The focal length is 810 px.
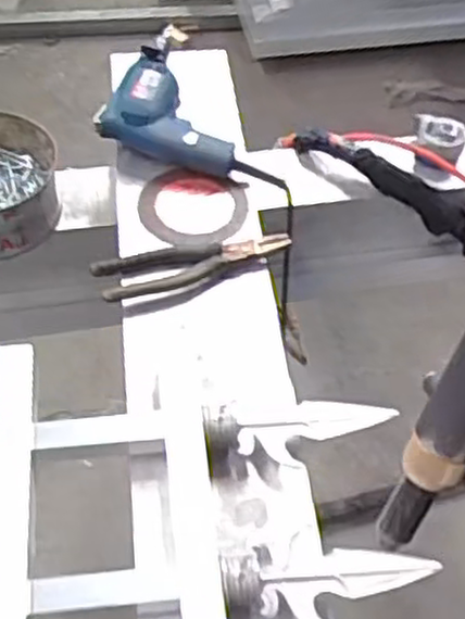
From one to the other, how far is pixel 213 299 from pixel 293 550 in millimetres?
275

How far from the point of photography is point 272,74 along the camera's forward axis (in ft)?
7.117

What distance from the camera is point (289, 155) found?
1024 mm

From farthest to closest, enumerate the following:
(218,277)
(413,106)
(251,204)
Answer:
(413,106) > (251,204) > (218,277)

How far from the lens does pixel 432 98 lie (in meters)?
2.115

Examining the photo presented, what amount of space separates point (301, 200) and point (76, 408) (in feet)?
2.304

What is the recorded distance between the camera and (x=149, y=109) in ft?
2.997

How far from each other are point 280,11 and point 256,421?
166.2 centimetres

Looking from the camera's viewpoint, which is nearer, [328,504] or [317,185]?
[317,185]

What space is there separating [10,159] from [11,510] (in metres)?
0.485

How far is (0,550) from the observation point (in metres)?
0.598

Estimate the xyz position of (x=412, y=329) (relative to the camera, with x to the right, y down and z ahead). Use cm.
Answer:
(34.4, 3.9, 158.4)

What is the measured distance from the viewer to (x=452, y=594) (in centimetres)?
120.0

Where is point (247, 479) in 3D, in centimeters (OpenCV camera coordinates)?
(1.2, 14.3, 68.2)

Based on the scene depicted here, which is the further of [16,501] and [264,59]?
[264,59]

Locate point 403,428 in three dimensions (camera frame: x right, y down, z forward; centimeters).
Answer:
(30.3, 21.2, 146.1)

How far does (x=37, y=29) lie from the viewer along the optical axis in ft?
7.656

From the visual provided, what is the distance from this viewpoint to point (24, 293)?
0.996 meters

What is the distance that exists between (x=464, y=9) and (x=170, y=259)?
1.647 m

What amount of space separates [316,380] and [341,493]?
239 mm

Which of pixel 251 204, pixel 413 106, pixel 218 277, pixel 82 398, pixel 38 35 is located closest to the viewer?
pixel 218 277

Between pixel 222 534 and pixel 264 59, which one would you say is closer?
pixel 222 534

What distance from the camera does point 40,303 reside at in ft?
3.256
